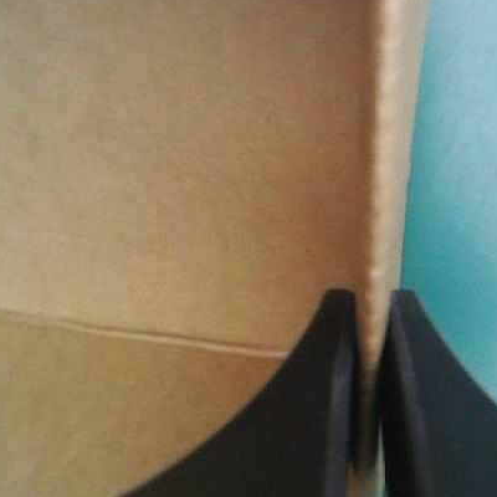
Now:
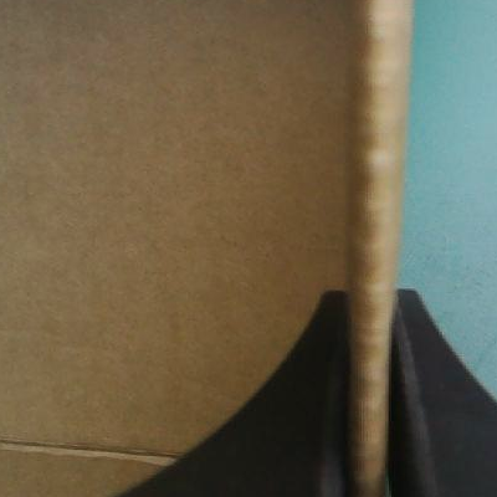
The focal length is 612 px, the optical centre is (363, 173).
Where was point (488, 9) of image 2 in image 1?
out of view
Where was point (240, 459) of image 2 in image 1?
on the gripper
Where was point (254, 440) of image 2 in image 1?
on the gripper
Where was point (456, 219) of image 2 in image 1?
out of view
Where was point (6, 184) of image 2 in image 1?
out of view
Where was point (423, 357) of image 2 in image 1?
on the gripper
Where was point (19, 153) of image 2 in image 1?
out of view
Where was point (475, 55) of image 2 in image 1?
out of view
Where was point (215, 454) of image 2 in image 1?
on the gripper
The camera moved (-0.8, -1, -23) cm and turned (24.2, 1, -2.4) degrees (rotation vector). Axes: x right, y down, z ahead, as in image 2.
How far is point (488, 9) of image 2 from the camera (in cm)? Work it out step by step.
Match in image 1: out of view, so can't triangulate
Estimated depth ≈ 55.1 cm
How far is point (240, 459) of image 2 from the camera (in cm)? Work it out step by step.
Match in image 1: it moves with the camera, so can't triangulate
Estimated depth ≈ 6.6 cm
